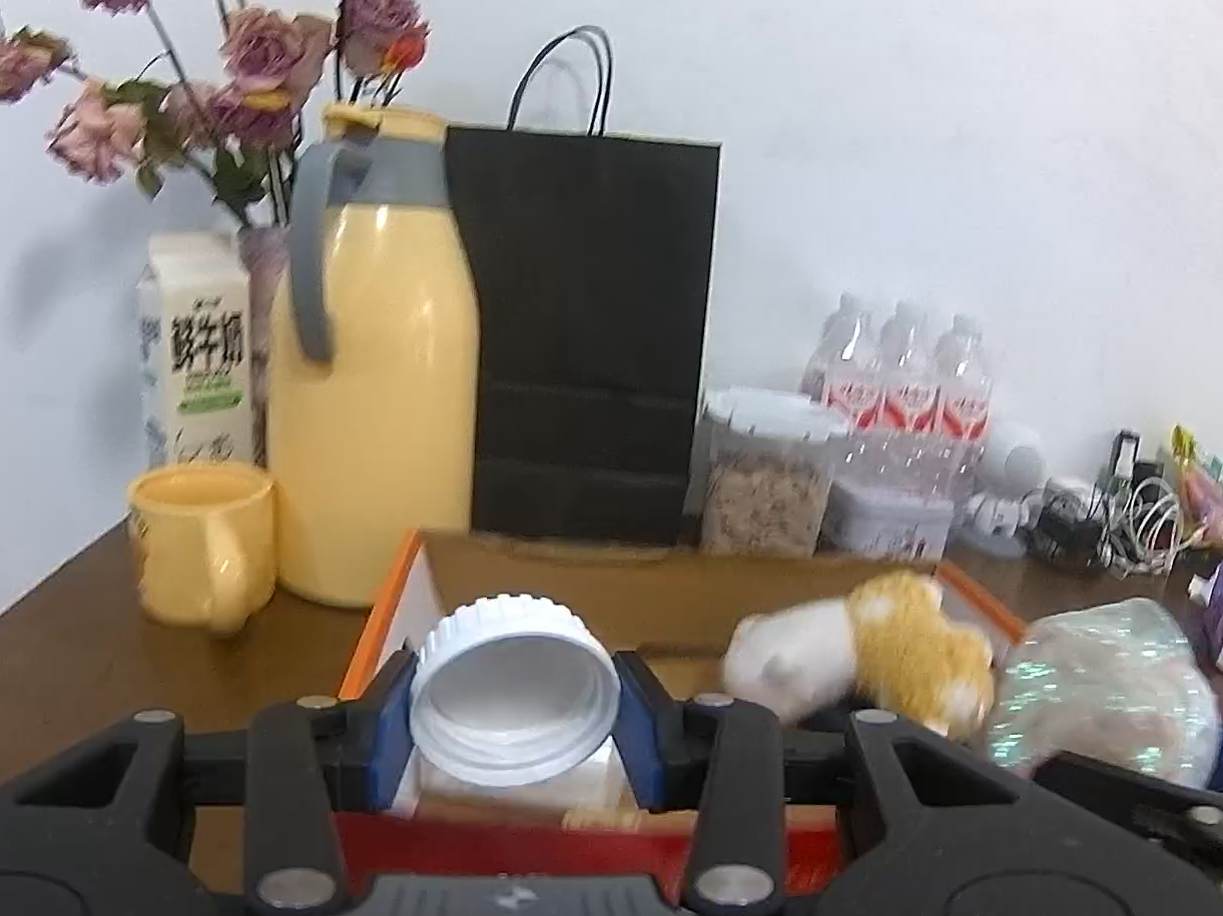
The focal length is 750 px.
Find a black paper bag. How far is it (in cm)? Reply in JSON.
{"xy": [589, 338], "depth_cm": 56.3}
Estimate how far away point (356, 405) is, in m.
0.43
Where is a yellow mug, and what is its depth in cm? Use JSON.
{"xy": [203, 544], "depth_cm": 39.3}
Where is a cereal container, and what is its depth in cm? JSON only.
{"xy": [764, 474], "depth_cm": 56.6}
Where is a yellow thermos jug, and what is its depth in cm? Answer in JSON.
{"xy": [374, 378], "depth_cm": 43.1}
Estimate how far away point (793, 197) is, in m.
0.62
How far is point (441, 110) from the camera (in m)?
0.61
